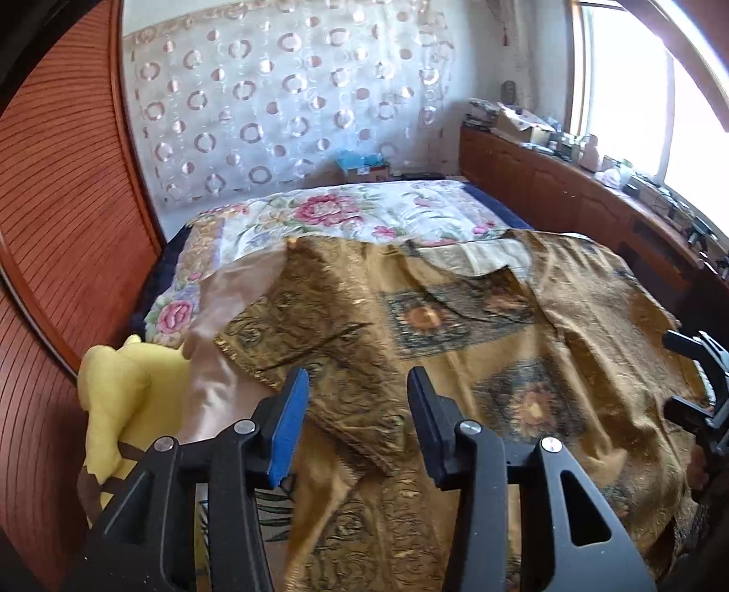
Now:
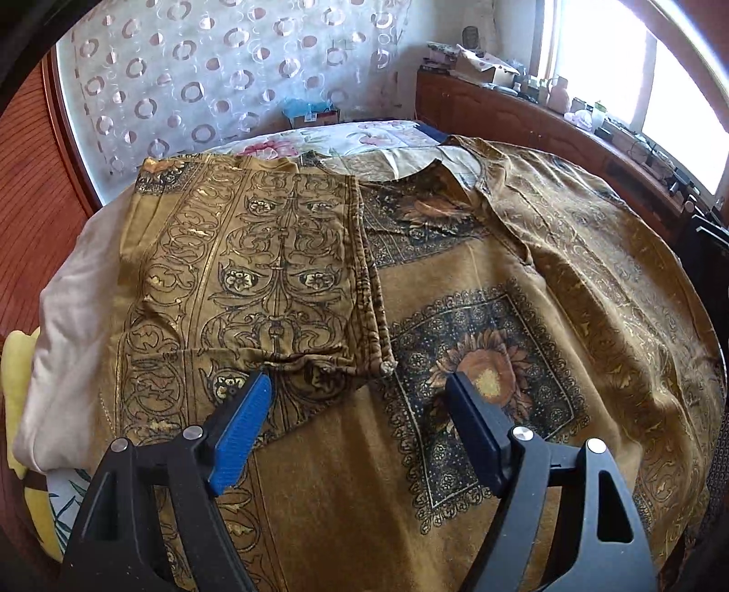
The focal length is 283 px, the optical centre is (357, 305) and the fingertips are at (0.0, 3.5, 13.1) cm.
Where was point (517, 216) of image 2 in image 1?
[554, 305]
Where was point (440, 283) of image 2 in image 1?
[510, 353]
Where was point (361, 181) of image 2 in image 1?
[454, 274]
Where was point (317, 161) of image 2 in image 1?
[418, 251]
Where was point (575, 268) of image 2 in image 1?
[588, 341]
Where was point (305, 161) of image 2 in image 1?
[410, 252]
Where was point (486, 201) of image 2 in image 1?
[534, 294]
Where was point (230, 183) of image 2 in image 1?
[364, 271]
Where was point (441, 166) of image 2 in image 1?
[508, 269]
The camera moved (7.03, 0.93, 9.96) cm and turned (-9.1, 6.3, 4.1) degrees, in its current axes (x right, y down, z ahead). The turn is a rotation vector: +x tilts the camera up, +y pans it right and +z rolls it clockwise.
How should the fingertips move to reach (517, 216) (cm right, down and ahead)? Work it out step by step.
Same point in image 1: (554, 305)
Lens distortion: too large to triangulate
Estimated depth ≈ 18.9 cm
Right of the camera ≈ 12.7 cm
Down from the camera ≈ -7.0 cm
From the fingertips = (right, down, depth) − fingertips = (12.7, -7.0, 18.9) − (0.0, 3.5, 13.1) = (12.7, -10.5, 5.8) cm
Between the fingers? no
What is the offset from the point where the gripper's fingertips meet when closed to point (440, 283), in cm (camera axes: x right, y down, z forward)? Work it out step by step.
Same point in image 1: (510, 353)
Lens distortion: too large to triangulate
Estimated depth ≈ 14.5 cm
Right of the camera ≈ 4.4 cm
Down from the camera ≈ -1.2 cm
From the fingertips = (right, down, depth) − fingertips = (4.4, -1.2, 14.5) − (0.0, 3.5, 13.1) = (4.4, -4.7, 1.4) cm
Between the fingers? no
